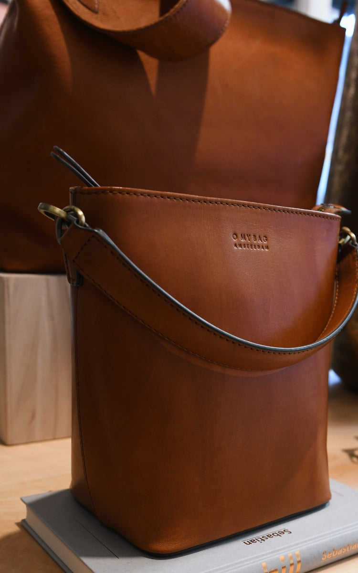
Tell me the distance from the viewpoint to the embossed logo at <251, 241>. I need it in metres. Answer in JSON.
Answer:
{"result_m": 0.657}
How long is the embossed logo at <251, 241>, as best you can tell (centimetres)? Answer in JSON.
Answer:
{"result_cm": 2.7}
